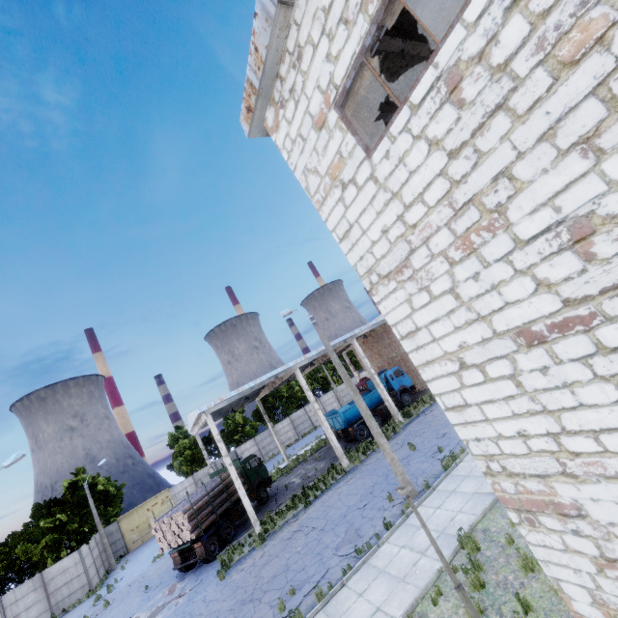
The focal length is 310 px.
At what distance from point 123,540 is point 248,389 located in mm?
30449

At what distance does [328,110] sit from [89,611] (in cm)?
3460

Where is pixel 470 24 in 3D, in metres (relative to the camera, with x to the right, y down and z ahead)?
(1.57, -2.75, 2.99)

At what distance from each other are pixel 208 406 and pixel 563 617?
696 inches

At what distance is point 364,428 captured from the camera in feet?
85.9

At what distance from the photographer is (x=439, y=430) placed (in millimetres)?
18781

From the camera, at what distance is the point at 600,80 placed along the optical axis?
2.44 metres

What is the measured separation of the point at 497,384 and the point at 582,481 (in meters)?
1.30

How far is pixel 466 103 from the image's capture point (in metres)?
3.24

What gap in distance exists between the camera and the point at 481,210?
3469 millimetres

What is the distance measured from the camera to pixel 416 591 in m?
8.20

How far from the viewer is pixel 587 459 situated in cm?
343

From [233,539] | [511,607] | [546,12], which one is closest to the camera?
[546,12]

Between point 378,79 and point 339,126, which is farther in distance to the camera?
point 378,79

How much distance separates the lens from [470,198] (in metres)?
3.52

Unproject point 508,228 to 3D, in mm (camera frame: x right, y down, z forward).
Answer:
(2135, -863, 3309)

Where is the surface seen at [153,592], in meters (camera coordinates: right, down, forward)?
(-9.62, 17.48, 19.06)

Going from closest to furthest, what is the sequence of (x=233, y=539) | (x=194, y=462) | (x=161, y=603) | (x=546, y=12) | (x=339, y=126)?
(x=546, y=12) < (x=339, y=126) < (x=161, y=603) < (x=233, y=539) < (x=194, y=462)

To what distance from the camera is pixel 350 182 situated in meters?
4.89

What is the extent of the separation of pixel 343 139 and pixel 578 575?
265 inches

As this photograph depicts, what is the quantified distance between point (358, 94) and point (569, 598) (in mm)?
9408

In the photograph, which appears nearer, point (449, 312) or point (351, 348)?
point (449, 312)

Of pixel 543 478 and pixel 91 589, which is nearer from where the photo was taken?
pixel 543 478
